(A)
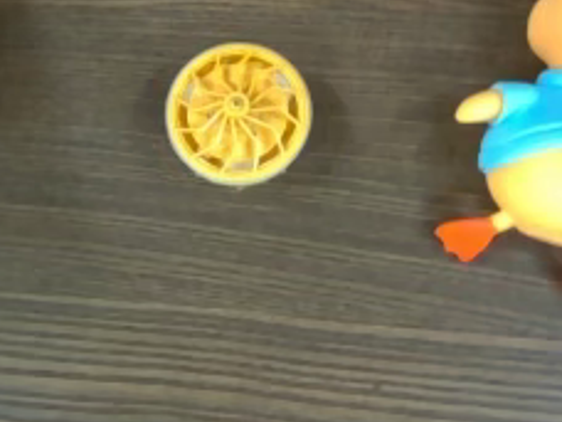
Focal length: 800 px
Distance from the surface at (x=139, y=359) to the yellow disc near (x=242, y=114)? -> The actual distance between the yellow disc near (x=242, y=114) and the surface at (x=139, y=359) is close to 0.100 m.
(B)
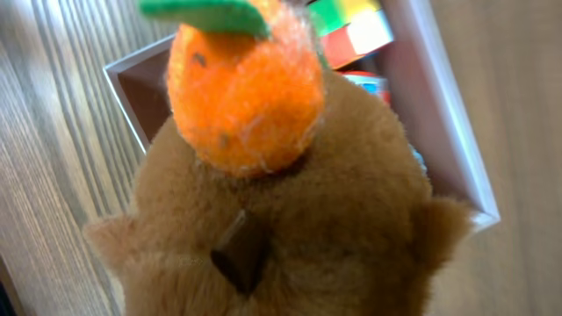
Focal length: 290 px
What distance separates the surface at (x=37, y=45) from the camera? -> The surface at (x=37, y=45) is at a depth of 0.243 m.
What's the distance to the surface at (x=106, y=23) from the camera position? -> From the lens, the surface at (x=106, y=23) is about 0.245 m away.
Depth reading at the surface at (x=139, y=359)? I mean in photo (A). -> Seen from the camera, the surface at (x=139, y=359) lies at a depth of 0.302 m.
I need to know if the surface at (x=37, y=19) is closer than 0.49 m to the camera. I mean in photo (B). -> Yes.
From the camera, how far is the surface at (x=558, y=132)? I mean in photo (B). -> From where the picture was taken, the surface at (x=558, y=132) is about 0.286 m away.
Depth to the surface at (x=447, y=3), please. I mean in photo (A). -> The camera sees the surface at (x=447, y=3) at a depth of 0.320 m.
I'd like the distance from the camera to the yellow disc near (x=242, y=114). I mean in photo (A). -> From the lens, the yellow disc near (x=242, y=114) is about 0.288 m away.
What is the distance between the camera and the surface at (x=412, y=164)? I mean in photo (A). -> The surface at (x=412, y=164) is at a depth of 0.313 m.
